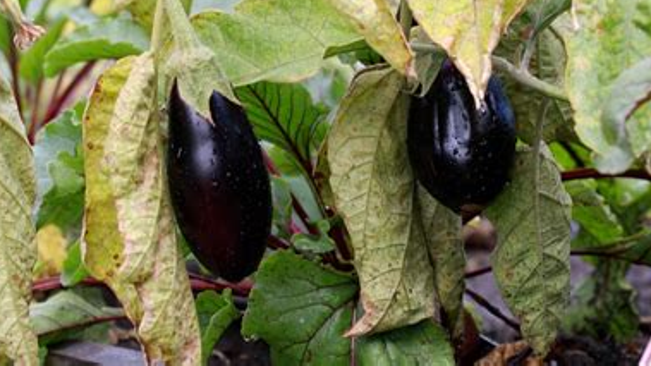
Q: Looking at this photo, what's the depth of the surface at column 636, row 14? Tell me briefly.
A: 4.4 ft.
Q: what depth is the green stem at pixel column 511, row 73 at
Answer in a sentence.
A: The green stem at pixel column 511, row 73 sits about 4.7 ft away.
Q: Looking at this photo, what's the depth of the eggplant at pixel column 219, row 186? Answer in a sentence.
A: The camera is 4.6 ft from the eggplant at pixel column 219, row 186.
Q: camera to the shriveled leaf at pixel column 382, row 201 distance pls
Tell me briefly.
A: Estimated at 4.9 ft.
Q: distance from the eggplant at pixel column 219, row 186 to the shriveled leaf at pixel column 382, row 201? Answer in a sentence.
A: The distance is about 0.4 ft.
